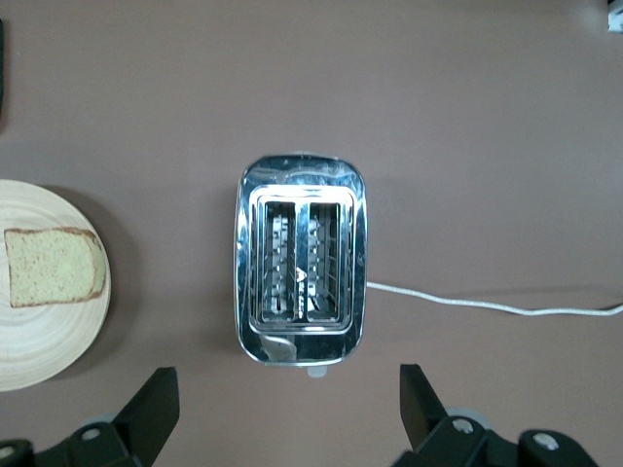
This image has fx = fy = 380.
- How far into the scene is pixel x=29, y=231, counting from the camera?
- roughly 548mm
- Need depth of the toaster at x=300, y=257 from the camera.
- roughly 436mm
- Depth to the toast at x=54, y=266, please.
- roughly 541mm
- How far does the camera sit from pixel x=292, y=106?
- roughly 613mm
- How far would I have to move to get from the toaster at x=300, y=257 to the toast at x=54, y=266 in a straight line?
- roughly 376mm
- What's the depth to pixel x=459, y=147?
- roughly 640mm
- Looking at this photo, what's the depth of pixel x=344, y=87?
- roughly 620mm
